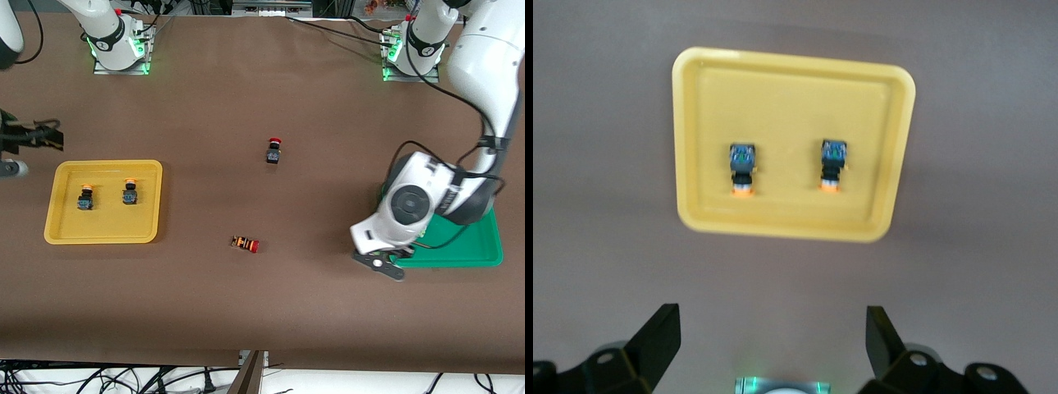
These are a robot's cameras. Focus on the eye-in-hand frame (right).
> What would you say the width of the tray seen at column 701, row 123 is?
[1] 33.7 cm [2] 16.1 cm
1
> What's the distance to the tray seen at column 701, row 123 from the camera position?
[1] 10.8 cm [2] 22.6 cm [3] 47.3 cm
3
